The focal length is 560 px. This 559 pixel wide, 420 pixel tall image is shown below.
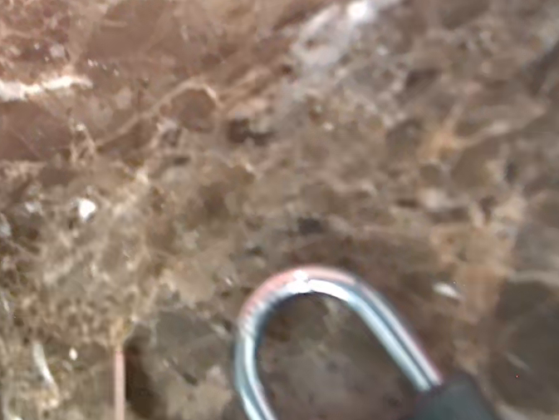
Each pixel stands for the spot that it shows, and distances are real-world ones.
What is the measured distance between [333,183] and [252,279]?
20 millimetres

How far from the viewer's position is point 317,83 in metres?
0.10

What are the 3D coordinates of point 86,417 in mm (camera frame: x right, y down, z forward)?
(-37, 38, 101)

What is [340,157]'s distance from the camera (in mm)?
99

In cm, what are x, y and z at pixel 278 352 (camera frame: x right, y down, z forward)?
(-0.1, 2.2, 9.5)

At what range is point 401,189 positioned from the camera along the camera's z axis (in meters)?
0.10

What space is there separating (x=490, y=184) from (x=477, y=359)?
0.02 metres

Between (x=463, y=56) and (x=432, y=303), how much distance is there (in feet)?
0.12

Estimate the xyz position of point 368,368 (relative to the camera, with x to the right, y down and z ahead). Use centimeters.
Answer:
(1.2, 2.3, 9.2)

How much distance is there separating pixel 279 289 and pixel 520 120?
1.61 inches

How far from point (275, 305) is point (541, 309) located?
35 millimetres

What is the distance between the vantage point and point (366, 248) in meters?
0.10

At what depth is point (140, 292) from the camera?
10.3cm

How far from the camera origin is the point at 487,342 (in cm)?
8.9

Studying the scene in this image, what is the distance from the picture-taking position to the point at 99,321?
0.342 ft

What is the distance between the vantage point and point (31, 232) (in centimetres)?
11.3

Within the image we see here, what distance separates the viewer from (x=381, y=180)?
3.82 inches

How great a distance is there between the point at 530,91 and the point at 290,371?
52 millimetres
